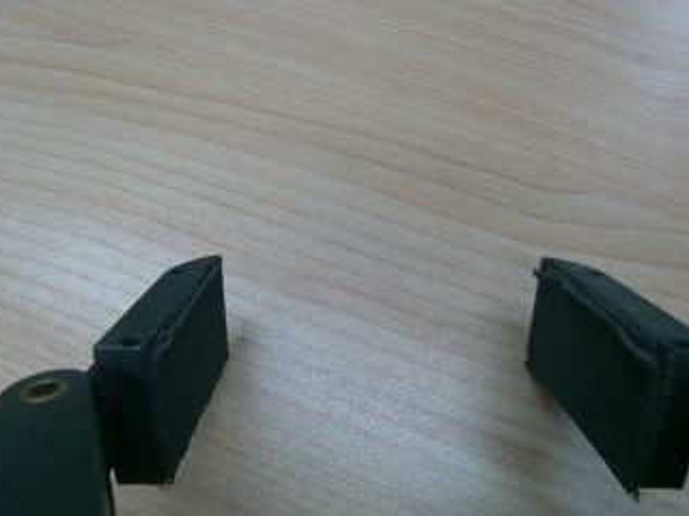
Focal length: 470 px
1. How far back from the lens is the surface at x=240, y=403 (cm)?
Roughly 10.2 centimetres.
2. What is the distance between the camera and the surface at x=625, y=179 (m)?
The depth is 0.131 metres.
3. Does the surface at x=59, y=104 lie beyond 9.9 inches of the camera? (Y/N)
N
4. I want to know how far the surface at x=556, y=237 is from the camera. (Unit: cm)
It's about 12.2 centimetres away.
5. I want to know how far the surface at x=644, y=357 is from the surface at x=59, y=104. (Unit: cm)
They're about 16.6 centimetres apart.
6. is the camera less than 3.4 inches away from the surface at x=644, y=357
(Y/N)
Y
